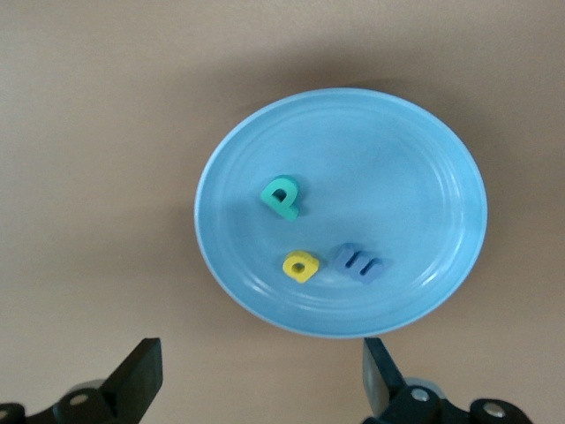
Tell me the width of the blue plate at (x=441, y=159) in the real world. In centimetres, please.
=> Around 19.3 cm across.
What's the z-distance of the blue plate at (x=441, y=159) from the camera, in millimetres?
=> The blue plate at (x=441, y=159) sits about 216 mm away.
